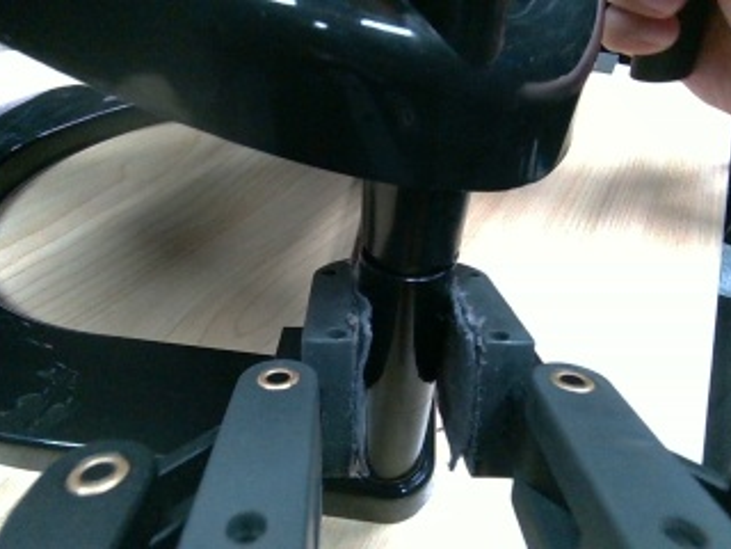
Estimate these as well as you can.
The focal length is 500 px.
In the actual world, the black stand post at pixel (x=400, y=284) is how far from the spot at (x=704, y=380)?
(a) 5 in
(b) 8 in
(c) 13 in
a

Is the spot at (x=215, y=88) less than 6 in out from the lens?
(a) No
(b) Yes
b

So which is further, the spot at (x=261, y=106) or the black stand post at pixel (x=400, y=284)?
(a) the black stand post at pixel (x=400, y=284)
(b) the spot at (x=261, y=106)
a

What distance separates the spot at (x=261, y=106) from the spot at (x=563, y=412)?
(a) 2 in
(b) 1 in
a

